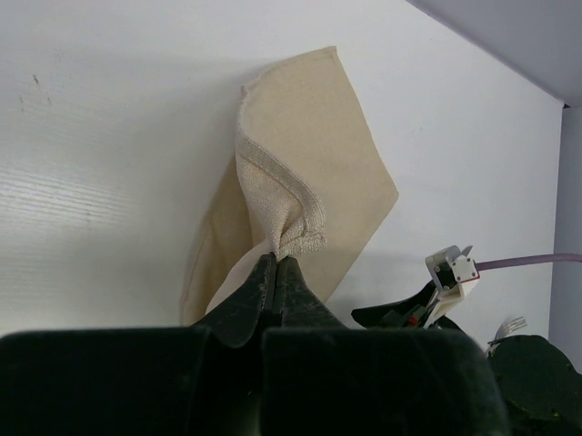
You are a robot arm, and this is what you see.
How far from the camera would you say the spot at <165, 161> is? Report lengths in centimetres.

37.0cm

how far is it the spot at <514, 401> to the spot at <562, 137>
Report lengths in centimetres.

82.1cm

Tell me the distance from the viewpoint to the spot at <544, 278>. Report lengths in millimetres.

758mm

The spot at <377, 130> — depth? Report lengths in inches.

20.4in

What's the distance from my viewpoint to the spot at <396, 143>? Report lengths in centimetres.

53.7cm

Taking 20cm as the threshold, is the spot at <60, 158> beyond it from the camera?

yes

